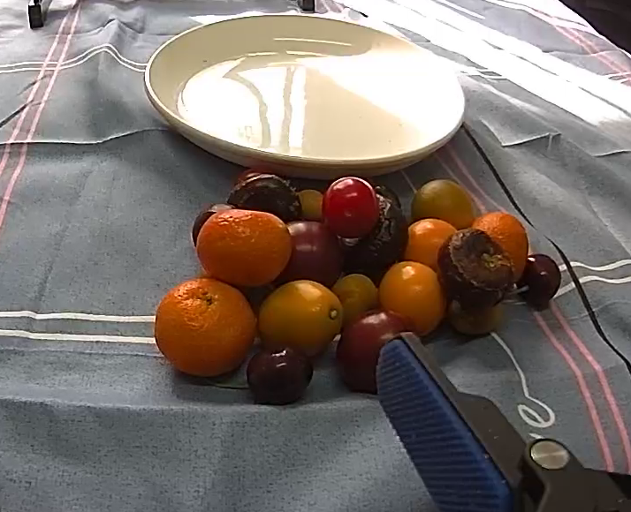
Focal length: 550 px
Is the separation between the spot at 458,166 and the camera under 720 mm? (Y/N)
Y.
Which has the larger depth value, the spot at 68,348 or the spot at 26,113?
spot at 26,113
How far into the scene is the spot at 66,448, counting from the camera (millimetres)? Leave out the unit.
193
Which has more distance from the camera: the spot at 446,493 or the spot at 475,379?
spot at 475,379
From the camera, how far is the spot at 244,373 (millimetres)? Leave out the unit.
246
